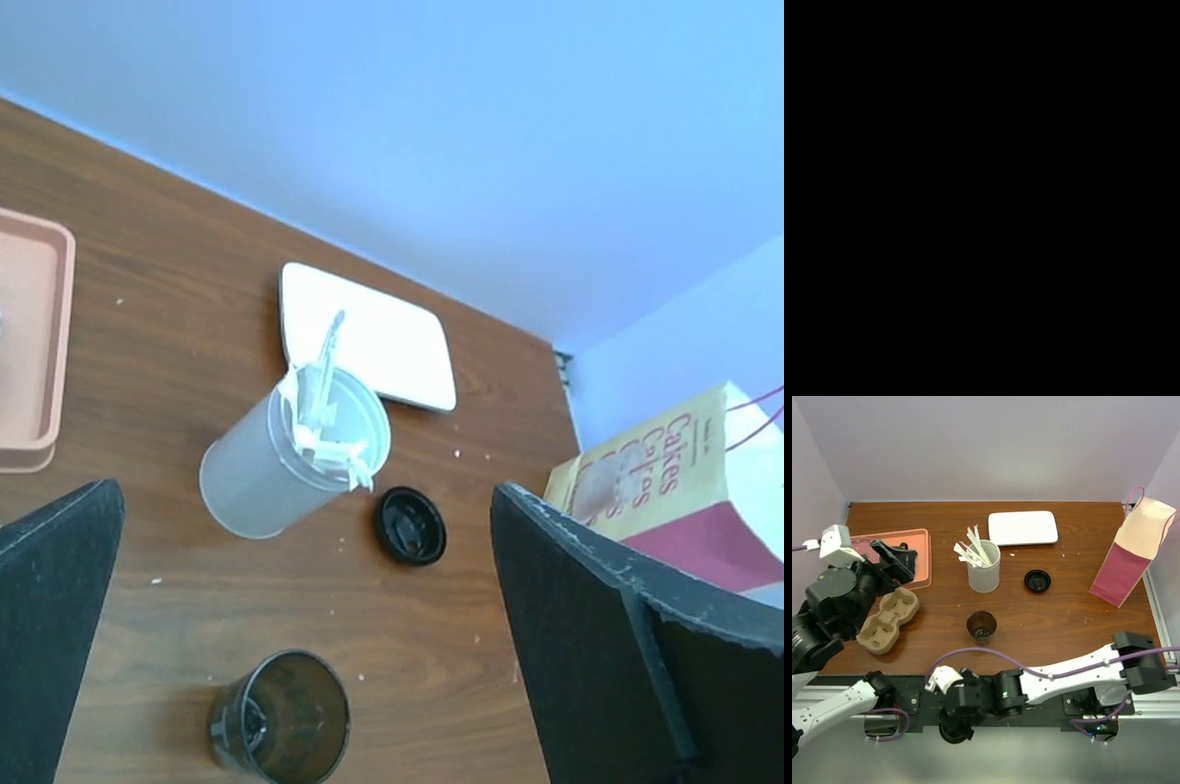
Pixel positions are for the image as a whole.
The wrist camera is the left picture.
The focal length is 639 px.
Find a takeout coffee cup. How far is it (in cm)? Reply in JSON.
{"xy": [283, 719], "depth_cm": 50.5}
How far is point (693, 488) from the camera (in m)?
0.628
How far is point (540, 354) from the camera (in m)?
1.048
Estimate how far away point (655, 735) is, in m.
0.075
